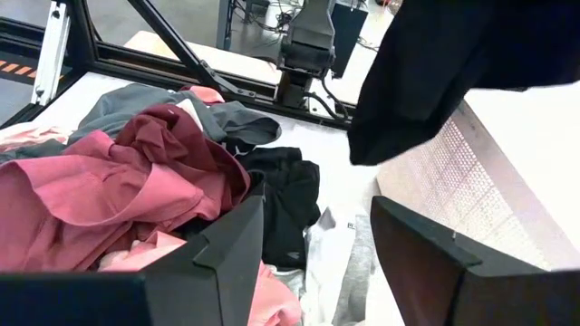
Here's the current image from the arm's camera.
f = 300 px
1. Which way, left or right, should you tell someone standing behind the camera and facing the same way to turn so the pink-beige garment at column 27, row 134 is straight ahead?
left
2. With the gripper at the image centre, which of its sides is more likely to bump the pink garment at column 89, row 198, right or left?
left
